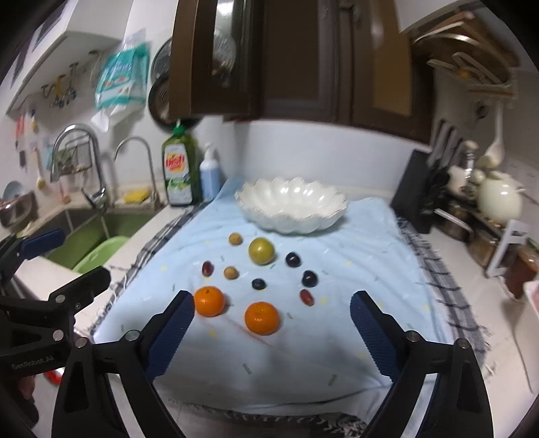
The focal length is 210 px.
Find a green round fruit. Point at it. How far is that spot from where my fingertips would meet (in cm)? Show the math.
Where the fingertips would meet: pixel (274, 289), depth ≈ 12.9 cm
Green round fruit: pixel (261, 248), depth ≈ 35.7 cm
Forward = object depth - fingertip depth = 35.7 - 12.9 = 22.8 cm
Right of the fingertips ≈ -2.0 cm
Down from the fingertips ≈ -0.8 cm
Distance = √(forward² + right² + down²) = √(22.8² + (-2.0)² + (-0.8)²) = 22.9 cm
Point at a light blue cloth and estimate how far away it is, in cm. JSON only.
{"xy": [317, 359], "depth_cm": 20.6}
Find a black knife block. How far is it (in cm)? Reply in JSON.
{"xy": [408, 196], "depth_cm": 51.0}
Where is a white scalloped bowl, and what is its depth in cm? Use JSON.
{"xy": [296, 206], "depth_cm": 59.6}
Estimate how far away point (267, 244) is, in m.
0.363
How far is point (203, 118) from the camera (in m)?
0.564
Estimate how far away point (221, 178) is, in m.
0.666
